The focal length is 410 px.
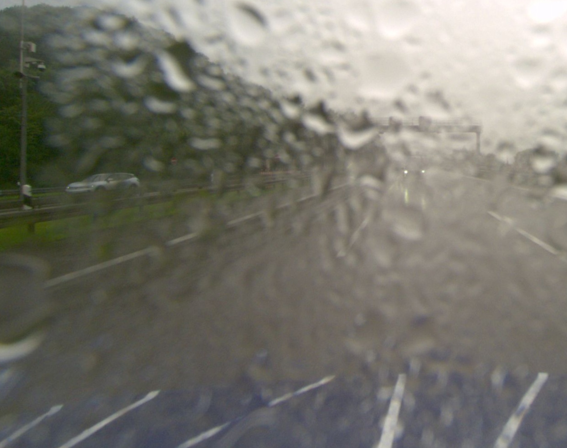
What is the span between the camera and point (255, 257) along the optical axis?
8270mm

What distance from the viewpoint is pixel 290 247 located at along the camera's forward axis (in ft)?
29.5

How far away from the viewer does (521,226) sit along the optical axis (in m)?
8.95

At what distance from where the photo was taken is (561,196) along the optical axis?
15553mm

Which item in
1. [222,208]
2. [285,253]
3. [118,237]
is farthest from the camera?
[222,208]

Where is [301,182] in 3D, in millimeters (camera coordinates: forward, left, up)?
(35807, -1821, 3506)

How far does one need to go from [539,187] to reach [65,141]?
76.8 metres

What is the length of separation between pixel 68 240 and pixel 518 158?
29106 mm

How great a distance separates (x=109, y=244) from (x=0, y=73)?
93.8m

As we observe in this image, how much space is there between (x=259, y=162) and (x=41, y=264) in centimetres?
5658

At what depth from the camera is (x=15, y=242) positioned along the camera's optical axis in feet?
38.2

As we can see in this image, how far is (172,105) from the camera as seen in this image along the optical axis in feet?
280

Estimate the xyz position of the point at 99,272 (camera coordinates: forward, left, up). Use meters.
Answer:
(8.18, 2.80, -0.72)

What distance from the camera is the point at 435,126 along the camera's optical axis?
47407mm

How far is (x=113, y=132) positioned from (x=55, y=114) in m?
10.5

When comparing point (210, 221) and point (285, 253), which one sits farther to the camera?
point (210, 221)

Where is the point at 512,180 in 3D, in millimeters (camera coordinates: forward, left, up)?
(26332, -16224, 2861)

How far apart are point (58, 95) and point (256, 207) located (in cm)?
7029

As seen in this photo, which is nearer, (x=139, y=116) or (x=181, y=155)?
(x=181, y=155)

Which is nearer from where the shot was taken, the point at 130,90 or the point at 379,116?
the point at 379,116

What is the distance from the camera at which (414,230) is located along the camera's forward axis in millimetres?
9359

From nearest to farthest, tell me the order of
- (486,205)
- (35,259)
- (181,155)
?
1. (35,259)
2. (486,205)
3. (181,155)

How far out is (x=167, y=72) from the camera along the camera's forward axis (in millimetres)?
85664
